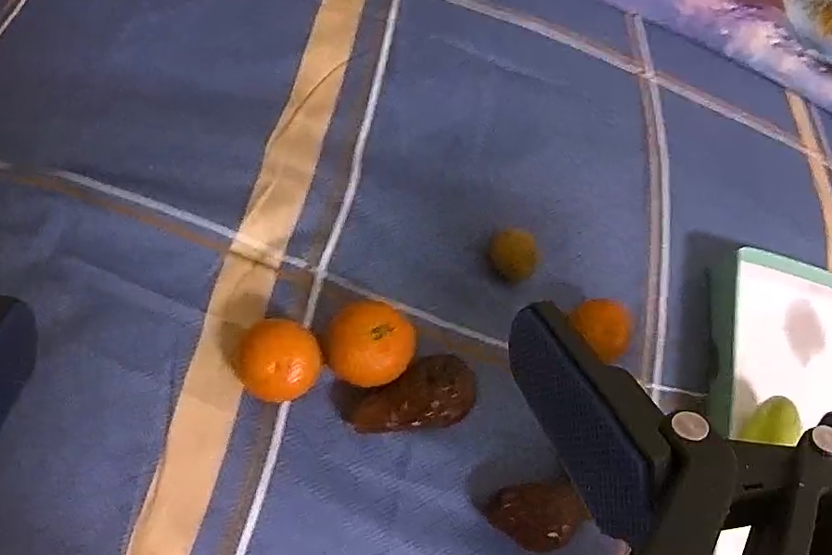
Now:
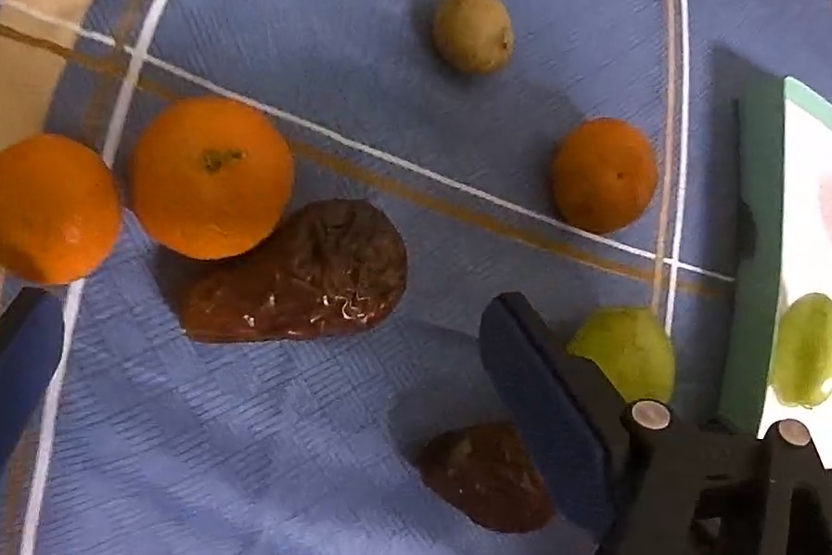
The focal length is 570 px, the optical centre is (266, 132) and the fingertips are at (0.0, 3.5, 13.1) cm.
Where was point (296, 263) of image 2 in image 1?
[418, 386]
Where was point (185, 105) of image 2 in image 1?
[357, 303]
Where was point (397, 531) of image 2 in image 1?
[472, 554]
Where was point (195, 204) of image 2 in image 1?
[367, 357]
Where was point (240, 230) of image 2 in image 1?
[389, 370]
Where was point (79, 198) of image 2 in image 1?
[303, 353]
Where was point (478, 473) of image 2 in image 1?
[520, 507]
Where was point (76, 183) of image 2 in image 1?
[301, 345]
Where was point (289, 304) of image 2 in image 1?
[414, 409]
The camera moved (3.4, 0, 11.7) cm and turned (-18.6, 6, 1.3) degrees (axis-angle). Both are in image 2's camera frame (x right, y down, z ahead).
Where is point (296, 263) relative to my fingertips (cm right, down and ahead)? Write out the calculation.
Match in image 1: (418, 386)
Lens distortion: too large to triangulate
Estimated depth ~ 12.7 cm
Right of the camera = (x - centre x) * depth / focal length = (296 - 266) * 12.7 / 570 = 0.7 cm
Down from the camera = (y - centre y) * depth / focal length = (263 - 132) * 12.7 / 570 = 2.9 cm
From the fingertips = (right, down, depth) - fingertips = (0.7, 2.9, 12.7) - (0.0, 3.5, 13.1) = (0.7, -0.6, -0.4) cm
Between the fingers? yes
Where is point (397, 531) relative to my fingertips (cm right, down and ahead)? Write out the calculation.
Match in image 1: (472, 554)
Lens distortion: too large to triangulate
Estimated depth ~ 13.3 cm
Right of the camera ~ 3.8 cm
Down from the camera ~ 11.6 cm
From the fingertips = (right, down, depth) - fingertips = (3.8, 11.6, 13.3) - (0.0, 3.5, 13.1) = (3.8, 8.1, 0.2) cm
Between the fingers? no
